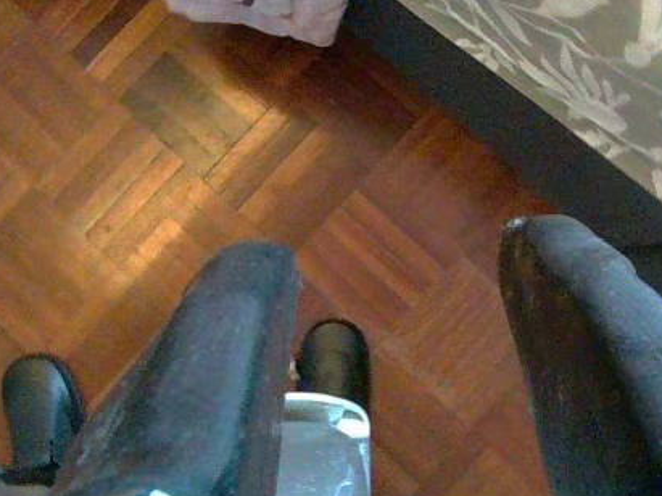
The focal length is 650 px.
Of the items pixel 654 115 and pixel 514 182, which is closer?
pixel 654 115

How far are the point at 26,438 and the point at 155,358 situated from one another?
654 millimetres

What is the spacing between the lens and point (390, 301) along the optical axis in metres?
0.670

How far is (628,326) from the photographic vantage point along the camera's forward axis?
0.063 meters

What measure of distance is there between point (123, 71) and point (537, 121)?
447mm

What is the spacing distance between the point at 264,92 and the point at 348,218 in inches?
6.31

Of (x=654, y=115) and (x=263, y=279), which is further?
(x=654, y=115)

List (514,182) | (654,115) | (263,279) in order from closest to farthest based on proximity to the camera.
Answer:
(263,279) < (654,115) < (514,182)

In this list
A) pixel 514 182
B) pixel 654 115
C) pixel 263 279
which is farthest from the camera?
pixel 514 182

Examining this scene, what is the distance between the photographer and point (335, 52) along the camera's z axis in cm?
68.0

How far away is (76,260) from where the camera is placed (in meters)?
0.698

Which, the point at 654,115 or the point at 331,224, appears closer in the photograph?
the point at 654,115

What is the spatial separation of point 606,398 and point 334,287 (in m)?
0.617

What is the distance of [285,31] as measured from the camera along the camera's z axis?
588 millimetres

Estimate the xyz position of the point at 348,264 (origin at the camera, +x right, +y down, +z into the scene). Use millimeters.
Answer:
(19, 17, 676)

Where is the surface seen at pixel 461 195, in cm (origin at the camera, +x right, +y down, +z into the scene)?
(13.6, -5.5, 66.4)

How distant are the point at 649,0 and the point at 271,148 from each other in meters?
0.447

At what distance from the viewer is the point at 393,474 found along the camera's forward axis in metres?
0.664

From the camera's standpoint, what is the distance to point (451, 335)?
26.02 inches

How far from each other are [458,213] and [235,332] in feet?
2.013

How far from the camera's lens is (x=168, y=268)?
0.689m

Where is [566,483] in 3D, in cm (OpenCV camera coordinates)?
(2.7, 2.7, 7.2)

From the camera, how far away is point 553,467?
0.077 m
